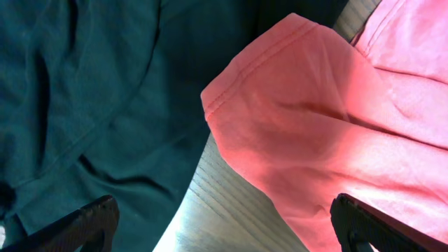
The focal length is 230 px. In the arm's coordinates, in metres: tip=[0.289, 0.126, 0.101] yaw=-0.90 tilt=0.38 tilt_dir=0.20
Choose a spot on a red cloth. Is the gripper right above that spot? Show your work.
Red cloth: pixel (327, 109)
Going straight down, the gripper lands at: (203, 149)
Offset right in the picture: about 0.114 m
Offset up in the picture: about 0.036 m
Picture right, in the arm's axes = (cos(yaw), sin(yaw)) = (cos(-0.90), sin(-0.90)) = (0.622, -0.783)
Picture up, in the arm's axes = (-sin(yaw), cos(yaw)) = (0.783, 0.622)
Move = offset right * picture right + offset up * picture up = 0.114 * (0.622, -0.783) + 0.036 * (0.783, 0.622) = (0.099, -0.067) m
Goal = tip + move = (0.289, 0.126) + (0.099, -0.067) = (0.388, 0.059) m
Distance to move = sqrt(0.099^2 + (-0.067)^2) = 0.120 m
Lined up (within 0.02 m)? 0.120 >= 0.02, so no
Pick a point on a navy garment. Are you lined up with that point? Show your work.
Navy garment: pixel (110, 62)
Going straight down, the gripper lands at: (203, 149)
Offset right in the picture: about -0.071 m
Offset up in the picture: about 0.072 m
Picture right, in the arm's axes = (cos(yaw), sin(yaw)) = (cos(-0.90), sin(-0.90)) = (0.622, -0.783)
Picture up, in the arm's axes = (-sin(yaw), cos(yaw)) = (0.783, 0.622)
Move = offset right * picture right + offset up * picture up = -0.071 * (0.622, -0.783) + 0.072 * (0.783, 0.622) = (0.012, 0.100) m
Goal = tip + move = (0.289, 0.126) + (0.012, 0.100) = (0.301, 0.226) m
Distance to move = sqrt(0.012^2 + 0.100^2) = 0.101 m
Lined up (within 0.02 m)? 0.101 >= 0.02, so no
